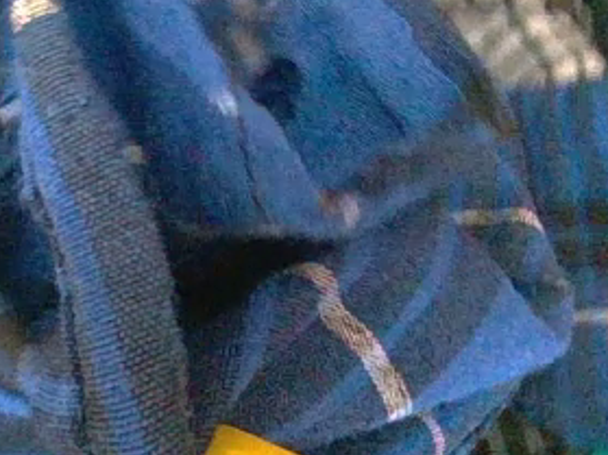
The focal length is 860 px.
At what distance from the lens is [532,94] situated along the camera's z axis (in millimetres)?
232

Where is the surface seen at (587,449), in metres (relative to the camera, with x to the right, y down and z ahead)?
(0.066, 0.053, 0.223)

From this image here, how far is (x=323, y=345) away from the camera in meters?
0.108

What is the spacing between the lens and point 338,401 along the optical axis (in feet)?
0.347

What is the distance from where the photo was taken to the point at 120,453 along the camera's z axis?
7.6 centimetres

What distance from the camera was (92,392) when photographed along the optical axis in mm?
77

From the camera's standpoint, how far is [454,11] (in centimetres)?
25.0

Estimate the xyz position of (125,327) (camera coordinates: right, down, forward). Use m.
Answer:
(-0.016, 0.009, 0.077)

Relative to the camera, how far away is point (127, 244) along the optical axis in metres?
0.079

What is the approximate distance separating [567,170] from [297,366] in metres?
0.143

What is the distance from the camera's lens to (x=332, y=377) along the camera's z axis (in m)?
0.107

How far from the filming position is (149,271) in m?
0.080

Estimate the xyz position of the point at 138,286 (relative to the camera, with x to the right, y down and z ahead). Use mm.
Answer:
(-15, 5, 79)
